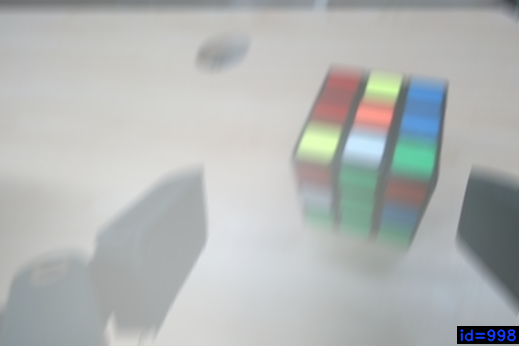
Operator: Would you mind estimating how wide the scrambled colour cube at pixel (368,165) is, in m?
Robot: Approx. 0.05 metres.
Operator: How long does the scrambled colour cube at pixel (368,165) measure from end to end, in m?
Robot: Approx. 0.08 metres.
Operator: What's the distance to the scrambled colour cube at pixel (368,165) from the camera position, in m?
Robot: Approx. 0.12 metres.
